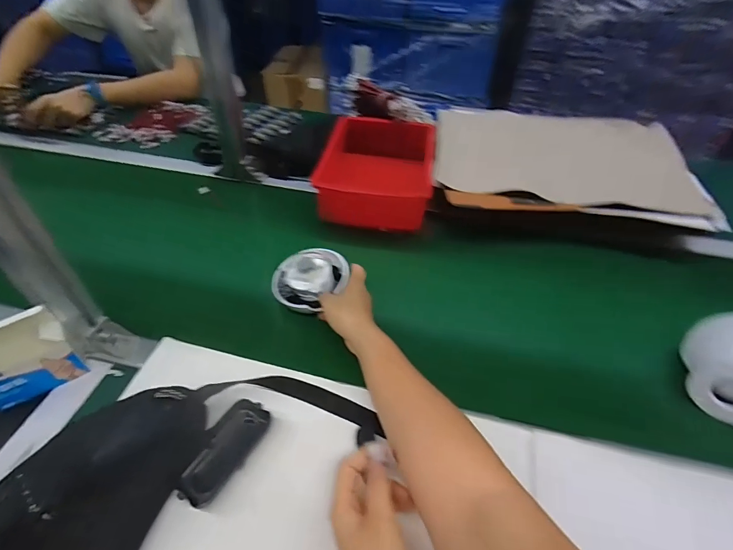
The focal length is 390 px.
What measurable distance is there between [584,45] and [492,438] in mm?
1901

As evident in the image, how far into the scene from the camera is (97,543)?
0.349 meters

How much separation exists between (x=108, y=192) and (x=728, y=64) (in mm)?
2312

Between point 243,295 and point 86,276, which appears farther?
point 243,295

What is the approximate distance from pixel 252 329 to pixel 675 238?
84.2 cm

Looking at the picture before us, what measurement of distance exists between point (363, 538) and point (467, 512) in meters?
0.089

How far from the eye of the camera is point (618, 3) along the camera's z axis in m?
1.586

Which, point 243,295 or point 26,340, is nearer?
point 26,340

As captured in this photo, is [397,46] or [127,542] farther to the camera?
[397,46]

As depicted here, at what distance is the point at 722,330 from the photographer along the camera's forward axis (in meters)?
0.486

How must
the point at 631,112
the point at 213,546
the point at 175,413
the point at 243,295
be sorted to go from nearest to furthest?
the point at 213,546 → the point at 175,413 → the point at 243,295 → the point at 631,112

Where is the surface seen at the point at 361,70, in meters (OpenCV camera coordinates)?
(-0.026, -1.027, 1.978)

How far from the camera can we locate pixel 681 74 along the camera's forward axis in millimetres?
1788

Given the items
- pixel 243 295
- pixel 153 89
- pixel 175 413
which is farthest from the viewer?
pixel 153 89

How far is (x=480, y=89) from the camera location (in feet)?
6.036

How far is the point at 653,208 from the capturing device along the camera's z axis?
71.9cm

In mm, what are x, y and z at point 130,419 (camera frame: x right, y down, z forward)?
(-244, 149, 407)

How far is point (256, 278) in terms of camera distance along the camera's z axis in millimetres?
807

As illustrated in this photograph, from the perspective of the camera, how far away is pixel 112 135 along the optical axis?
93.7 centimetres

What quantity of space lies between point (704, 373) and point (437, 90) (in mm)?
1741

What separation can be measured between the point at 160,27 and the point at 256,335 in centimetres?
102.1

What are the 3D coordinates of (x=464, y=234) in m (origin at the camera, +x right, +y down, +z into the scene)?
(0.206, -0.085, 0.830)

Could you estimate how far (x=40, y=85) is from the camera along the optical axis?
1133mm
